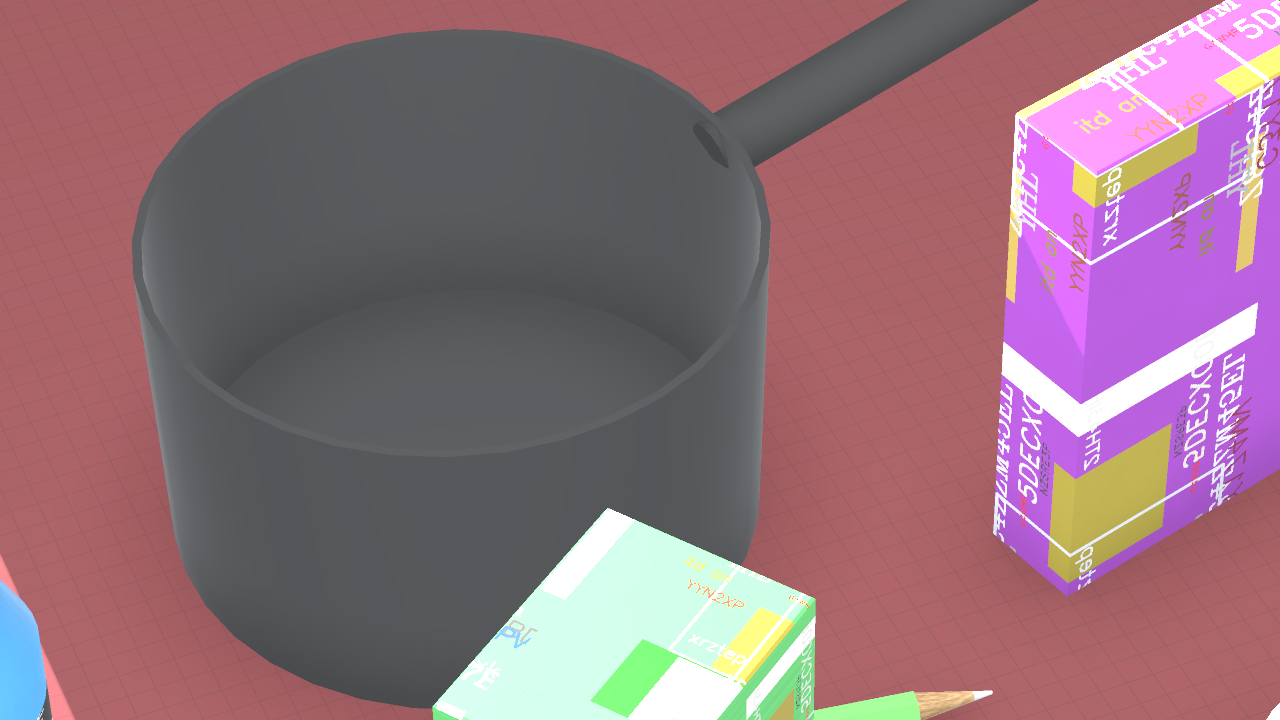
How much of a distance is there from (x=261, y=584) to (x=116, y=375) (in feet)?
0.498

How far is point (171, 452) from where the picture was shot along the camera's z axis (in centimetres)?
144.5

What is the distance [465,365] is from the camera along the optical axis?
5.094ft

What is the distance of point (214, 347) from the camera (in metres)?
1.529

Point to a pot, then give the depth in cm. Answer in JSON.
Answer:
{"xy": [465, 321], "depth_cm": 156.9}

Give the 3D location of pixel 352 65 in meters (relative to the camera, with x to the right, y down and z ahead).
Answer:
(-0.094, -0.097, 1.506)

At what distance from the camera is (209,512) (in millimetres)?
1434

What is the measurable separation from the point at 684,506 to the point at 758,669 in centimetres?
20.1

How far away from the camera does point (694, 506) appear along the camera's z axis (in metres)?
1.429

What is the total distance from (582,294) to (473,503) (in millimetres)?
205

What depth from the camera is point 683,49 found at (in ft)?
5.507

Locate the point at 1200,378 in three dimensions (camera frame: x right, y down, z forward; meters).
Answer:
(0.177, 0.006, 1.452)

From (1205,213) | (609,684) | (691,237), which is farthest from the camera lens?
(691,237)

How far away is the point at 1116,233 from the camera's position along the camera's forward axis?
1.375 meters

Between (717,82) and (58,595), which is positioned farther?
(717,82)

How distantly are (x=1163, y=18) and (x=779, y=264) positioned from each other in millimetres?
195

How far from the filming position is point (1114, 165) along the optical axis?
1354mm

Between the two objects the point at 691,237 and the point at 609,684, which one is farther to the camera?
the point at 691,237
